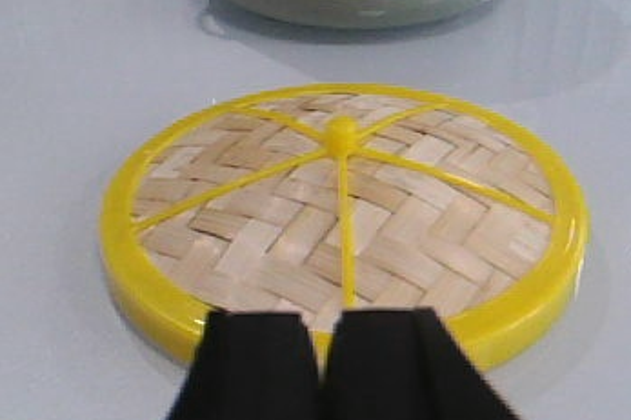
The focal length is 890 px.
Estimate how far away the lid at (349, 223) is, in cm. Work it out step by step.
Real size ~ 21.3 cm
Edge pixels: (102, 217), (586, 229)
Size in pixels = sqrt((586 - 102)**2 + (229 - 217)**2) = 484 px
Depth = focal length * real size / size in pixels = 890 * 21.3 / 484 = 39.2 cm
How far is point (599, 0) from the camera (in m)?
0.675
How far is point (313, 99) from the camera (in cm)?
48.3
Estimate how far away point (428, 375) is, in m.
0.098
